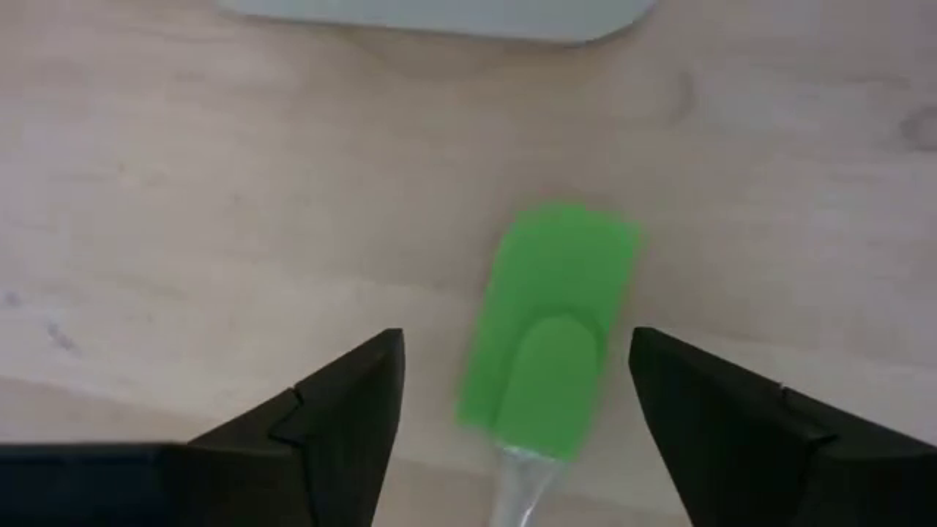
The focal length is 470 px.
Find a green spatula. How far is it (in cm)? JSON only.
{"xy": [546, 340], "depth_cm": 12.1}
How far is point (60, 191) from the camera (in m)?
0.136
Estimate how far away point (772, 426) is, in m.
0.063
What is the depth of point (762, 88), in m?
0.109
